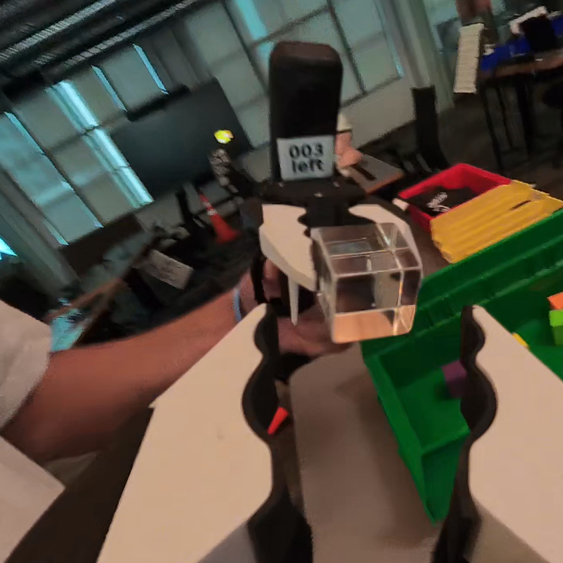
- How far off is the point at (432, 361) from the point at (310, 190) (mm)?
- 240 millimetres.
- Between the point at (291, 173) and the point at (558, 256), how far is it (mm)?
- 288 millimetres.
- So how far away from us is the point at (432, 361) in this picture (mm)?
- 440 millimetres.
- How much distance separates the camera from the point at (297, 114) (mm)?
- 307 millimetres.
